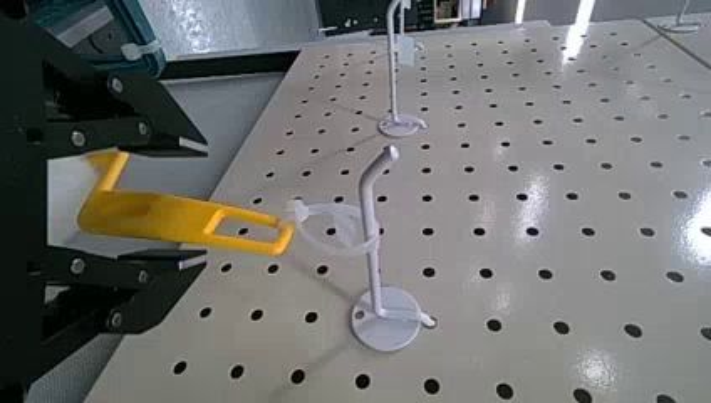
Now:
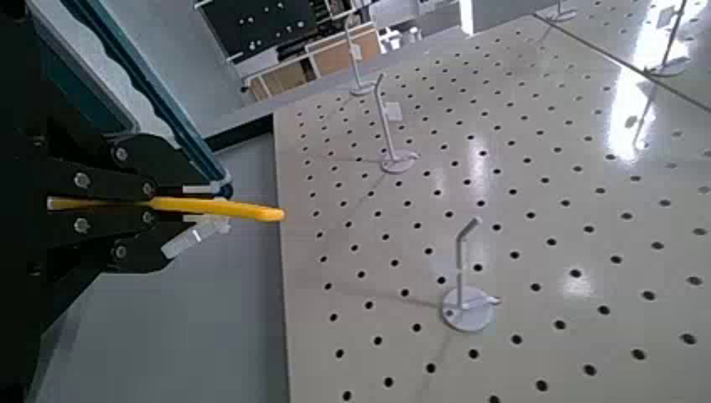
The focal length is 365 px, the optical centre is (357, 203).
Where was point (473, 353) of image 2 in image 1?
[363, 380]
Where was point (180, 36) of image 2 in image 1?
out of view
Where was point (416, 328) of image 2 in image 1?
[310, 318]
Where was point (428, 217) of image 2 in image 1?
[400, 193]
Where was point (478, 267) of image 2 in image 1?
[430, 272]
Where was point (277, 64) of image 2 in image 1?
hidden
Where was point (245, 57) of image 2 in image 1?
[338, 33]
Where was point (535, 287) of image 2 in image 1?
[493, 325]
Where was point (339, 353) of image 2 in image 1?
[205, 312]
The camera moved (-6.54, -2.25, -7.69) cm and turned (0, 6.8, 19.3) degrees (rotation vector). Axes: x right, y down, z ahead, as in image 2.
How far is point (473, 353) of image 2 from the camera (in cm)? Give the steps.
In image 1: (363, 380)
Lens distortion: small
Corrected for the turn = (363, 380) rotated by (0, -6.8, -19.3) degrees = (378, 375)
Shift in x = 378 - 473 = -95 px
Pixels from centre = 378 - 357 = 21 px
Depth = (focal length * move right - pixels from centre * move ahead) / shift = (365 * (-6.54) - 21 * (-7.69)) / (-95) = (-2387.1 - (-161.49)) / (-95) = -2225.61 / (-95) = 23.4 cm
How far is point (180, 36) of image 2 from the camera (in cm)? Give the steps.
In image 1: out of view, so can't triangulate
Estimated depth ~ 324.2 cm
